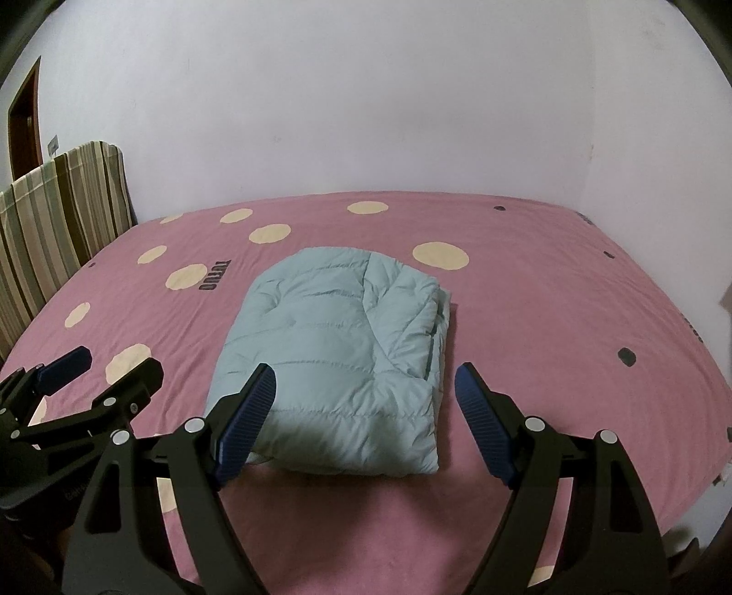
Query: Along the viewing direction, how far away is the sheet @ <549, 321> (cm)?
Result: 35.3
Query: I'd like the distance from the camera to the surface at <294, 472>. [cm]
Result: 22.5
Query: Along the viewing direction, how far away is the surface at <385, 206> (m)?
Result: 0.683
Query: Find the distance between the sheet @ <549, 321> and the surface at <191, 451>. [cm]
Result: 42.7
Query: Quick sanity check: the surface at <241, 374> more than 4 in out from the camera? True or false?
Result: True.
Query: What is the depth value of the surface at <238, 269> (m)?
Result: 0.509
